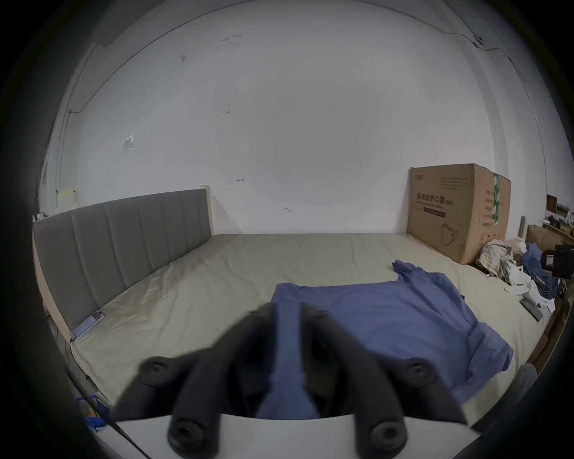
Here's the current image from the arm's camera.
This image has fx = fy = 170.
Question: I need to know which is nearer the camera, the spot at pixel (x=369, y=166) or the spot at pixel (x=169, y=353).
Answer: The spot at pixel (x=169, y=353)

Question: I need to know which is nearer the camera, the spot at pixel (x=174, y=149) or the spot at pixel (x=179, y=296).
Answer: The spot at pixel (x=179, y=296)

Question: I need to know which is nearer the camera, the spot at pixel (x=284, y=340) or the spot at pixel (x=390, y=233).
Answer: The spot at pixel (x=284, y=340)

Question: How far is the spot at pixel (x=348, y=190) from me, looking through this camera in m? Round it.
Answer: 1.08 m

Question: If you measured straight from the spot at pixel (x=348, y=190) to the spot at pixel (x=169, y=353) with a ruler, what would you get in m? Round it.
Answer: 1.20 m

